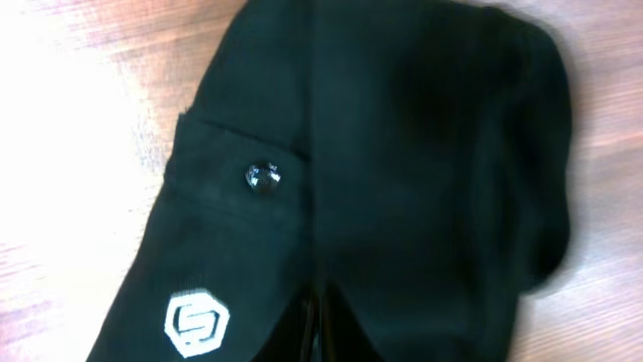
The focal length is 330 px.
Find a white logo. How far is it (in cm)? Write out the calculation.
Location: (195, 330)
Endpoints: (165, 329), (229, 314)
Size in the image = √((229 - 165)² + (329 - 314)²) = 66 px
True size ≈ 3.3 cm
Depth = focal length × true size / size in the image = 330 × 3.3 / 66 = 16.5 cm
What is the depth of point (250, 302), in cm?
17.1
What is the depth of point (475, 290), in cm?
20.3
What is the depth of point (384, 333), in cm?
19.5
